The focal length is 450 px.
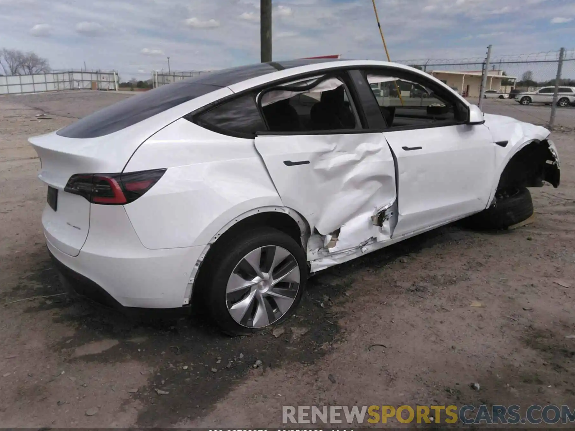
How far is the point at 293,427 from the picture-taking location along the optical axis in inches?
88.2

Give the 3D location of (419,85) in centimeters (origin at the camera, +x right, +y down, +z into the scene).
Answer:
(115, -114, 388)

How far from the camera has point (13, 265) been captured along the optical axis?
403cm

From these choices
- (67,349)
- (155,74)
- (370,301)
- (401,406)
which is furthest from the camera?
(155,74)

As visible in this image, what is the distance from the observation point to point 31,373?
261cm

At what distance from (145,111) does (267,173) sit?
868 mm

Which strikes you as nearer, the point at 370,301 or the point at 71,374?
the point at 71,374

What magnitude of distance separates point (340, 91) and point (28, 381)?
2715mm

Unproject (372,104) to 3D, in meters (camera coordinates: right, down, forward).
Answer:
(0.64, -0.84, 3.36)

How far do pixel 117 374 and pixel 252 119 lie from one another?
5.64 ft

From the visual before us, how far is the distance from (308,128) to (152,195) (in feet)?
3.94

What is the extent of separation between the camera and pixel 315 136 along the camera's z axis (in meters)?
3.00

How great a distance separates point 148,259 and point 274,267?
2.63 ft

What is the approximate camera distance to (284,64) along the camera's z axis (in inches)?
132

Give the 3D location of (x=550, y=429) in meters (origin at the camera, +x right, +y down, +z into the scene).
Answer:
(1.29, 1.06, 2.20)

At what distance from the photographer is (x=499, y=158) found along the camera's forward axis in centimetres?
421

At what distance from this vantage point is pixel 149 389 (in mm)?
2496

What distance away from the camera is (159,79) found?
35913 millimetres

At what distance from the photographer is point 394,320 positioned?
3.14m

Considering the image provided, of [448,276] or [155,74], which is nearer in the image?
[448,276]

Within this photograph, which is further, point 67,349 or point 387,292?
point 387,292

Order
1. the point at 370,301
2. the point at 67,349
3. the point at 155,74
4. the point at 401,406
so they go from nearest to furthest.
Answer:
the point at 401,406 → the point at 67,349 → the point at 370,301 → the point at 155,74

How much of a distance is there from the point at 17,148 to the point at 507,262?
410 inches
